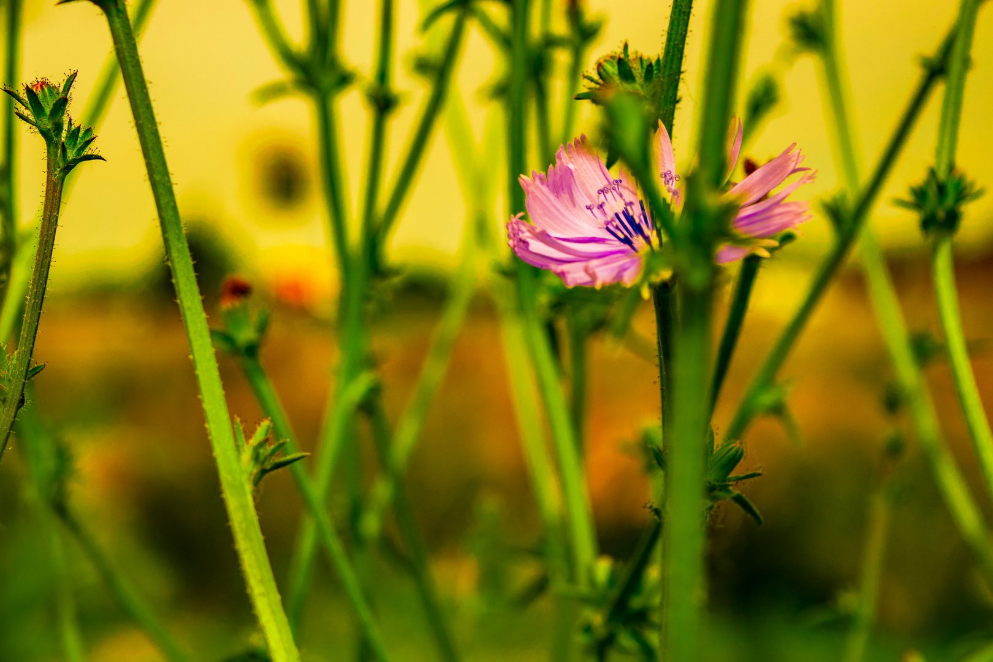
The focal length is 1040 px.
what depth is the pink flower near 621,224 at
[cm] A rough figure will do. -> 12 cm, roughly.
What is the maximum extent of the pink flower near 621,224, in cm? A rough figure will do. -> It measures roughly 4 cm.
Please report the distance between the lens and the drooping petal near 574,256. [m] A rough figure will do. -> 0.12 m or so.
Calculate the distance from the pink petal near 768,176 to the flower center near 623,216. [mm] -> Around 17 mm.
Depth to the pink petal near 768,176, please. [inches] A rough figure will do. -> Looks like 5 in.
